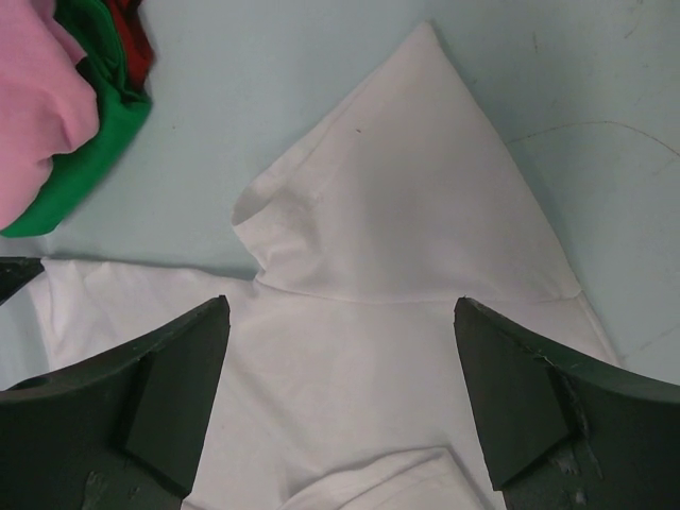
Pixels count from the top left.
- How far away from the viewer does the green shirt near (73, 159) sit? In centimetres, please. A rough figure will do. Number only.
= 31
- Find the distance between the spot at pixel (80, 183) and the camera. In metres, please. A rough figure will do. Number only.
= 0.33
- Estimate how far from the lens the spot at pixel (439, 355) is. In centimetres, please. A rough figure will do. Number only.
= 22
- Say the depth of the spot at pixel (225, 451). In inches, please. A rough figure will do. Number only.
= 13
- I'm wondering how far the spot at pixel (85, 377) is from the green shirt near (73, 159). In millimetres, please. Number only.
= 302
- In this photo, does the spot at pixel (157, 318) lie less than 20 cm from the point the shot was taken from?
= no
